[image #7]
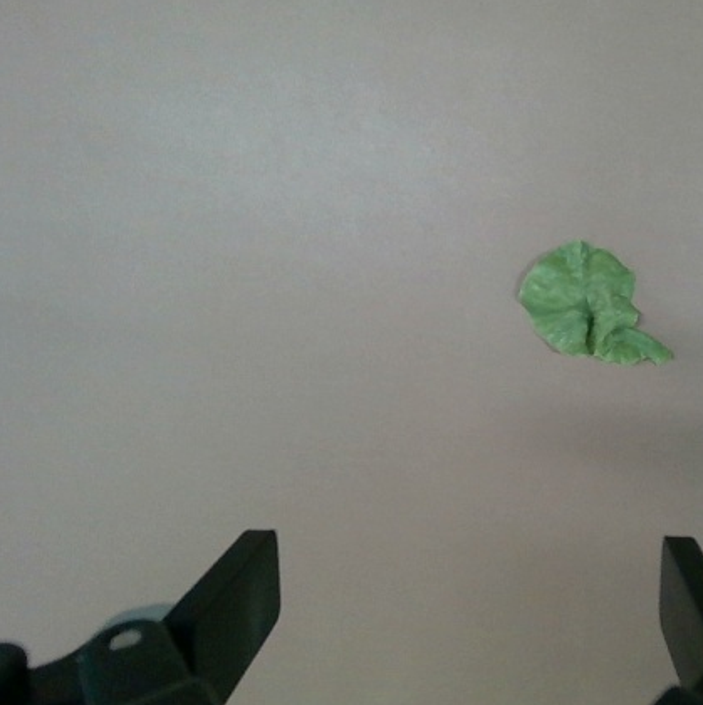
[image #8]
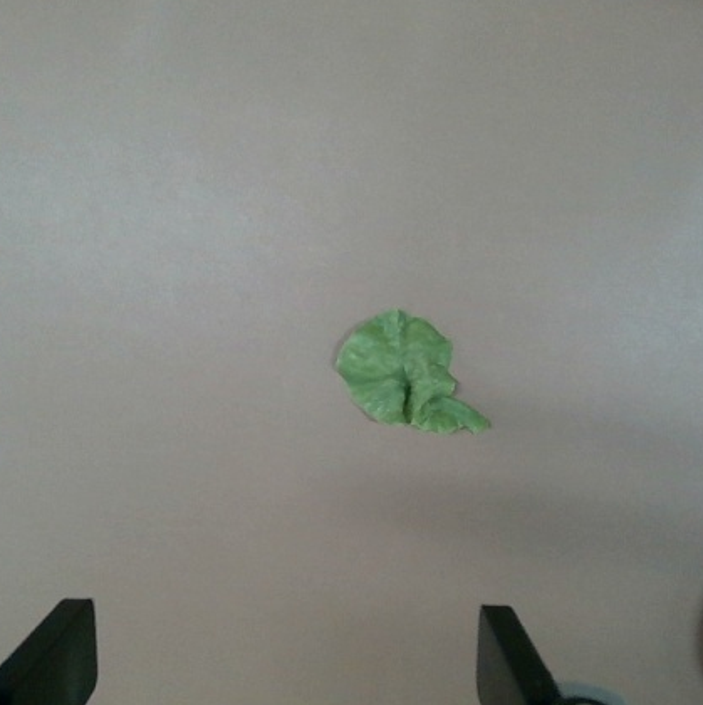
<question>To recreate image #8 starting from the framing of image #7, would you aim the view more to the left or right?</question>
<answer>Right.</answer>
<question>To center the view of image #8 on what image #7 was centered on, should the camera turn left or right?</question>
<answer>Left.</answer>
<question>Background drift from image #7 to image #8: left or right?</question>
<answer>Left.</answer>
